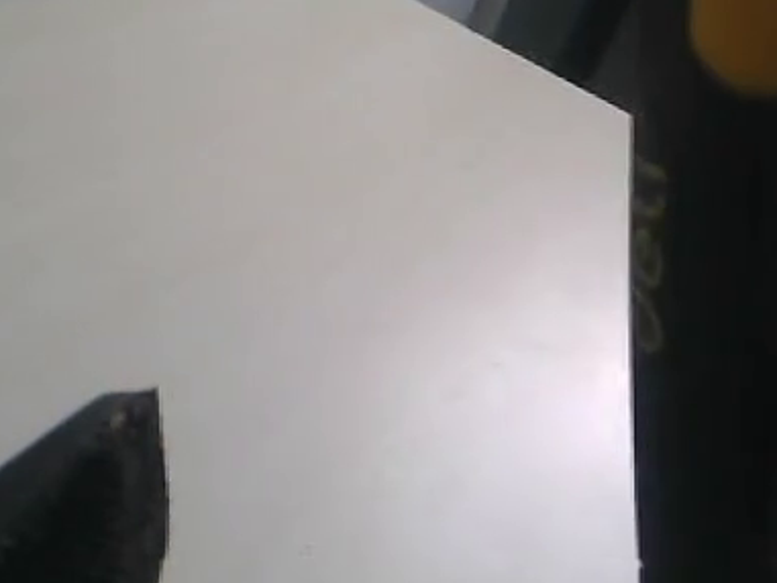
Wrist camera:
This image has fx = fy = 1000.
Question: Could you tell me the side and height adjustment to line the gripper up with the black handle at (727, 427)?
a) left 3 centimeters and up 1 centimeter b) right 3 centimeters and up 1 centimeter
Answer: b

